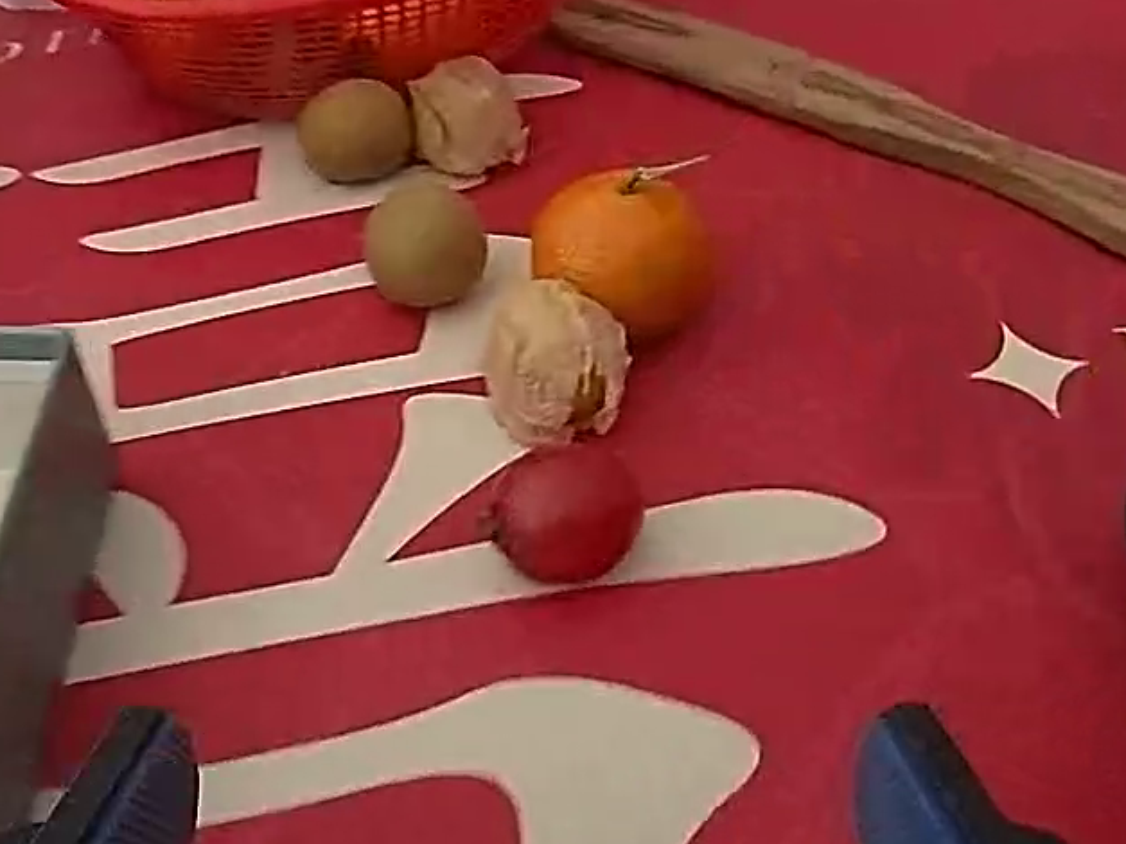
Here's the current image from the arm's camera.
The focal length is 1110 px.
How far should the jaws open to grab the small red fruit at (564, 512)? Tell me briefly.
Answer:
2.4 centimetres, roughly.
